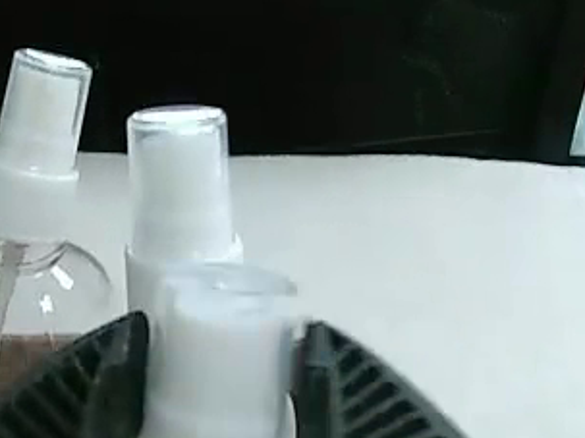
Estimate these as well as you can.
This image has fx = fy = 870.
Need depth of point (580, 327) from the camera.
The camera is separated from point (580, 327) by 37.0 cm.

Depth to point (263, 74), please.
The distance from the camera to point (263, 74) is 61.5 cm.

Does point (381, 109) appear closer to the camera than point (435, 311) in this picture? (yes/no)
no

